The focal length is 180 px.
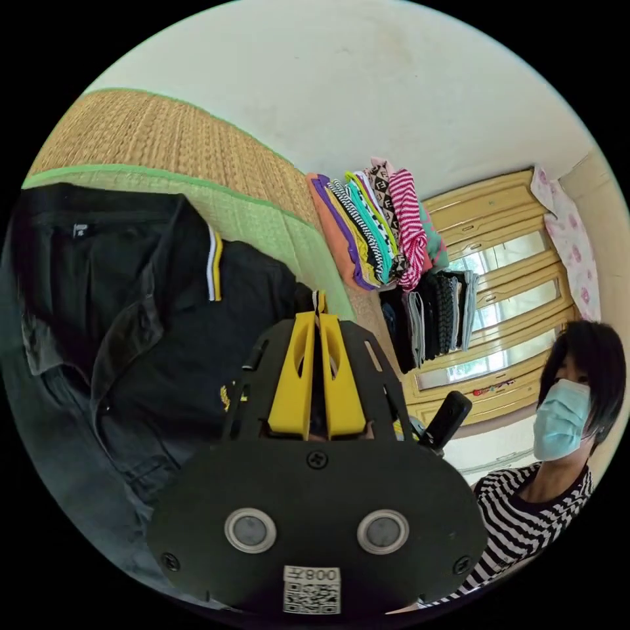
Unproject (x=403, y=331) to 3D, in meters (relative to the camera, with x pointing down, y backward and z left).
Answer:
(0.049, -0.828, -0.400)

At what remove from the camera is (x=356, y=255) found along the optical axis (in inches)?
17.95

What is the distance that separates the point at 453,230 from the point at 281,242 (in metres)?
1.208

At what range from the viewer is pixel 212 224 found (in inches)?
7.50

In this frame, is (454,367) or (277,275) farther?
(454,367)

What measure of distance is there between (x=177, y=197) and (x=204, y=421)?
22.5cm

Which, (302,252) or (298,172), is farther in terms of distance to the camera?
(298,172)

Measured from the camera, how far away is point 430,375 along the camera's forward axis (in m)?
1.196

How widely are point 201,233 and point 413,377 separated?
1461mm

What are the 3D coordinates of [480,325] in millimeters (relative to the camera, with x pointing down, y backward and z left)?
(30, -974, -1096)

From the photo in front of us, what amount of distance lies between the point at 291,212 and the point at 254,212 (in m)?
0.129

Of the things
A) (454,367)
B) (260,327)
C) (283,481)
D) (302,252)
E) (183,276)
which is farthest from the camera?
(454,367)

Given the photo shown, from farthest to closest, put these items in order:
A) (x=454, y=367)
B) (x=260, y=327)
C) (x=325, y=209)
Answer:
(x=454, y=367) > (x=325, y=209) > (x=260, y=327)

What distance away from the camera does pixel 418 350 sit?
818mm

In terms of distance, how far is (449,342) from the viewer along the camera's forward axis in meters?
0.768

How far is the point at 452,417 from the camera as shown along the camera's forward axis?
7.17 inches

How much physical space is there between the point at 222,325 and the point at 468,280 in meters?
1.006

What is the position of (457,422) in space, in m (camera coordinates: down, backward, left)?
(0.131, -0.174, -0.177)

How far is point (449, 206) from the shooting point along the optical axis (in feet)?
2.999

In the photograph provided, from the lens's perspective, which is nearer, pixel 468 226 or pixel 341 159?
pixel 341 159

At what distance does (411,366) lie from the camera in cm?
83.8

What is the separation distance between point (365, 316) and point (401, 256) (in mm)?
229

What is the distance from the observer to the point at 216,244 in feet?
0.563
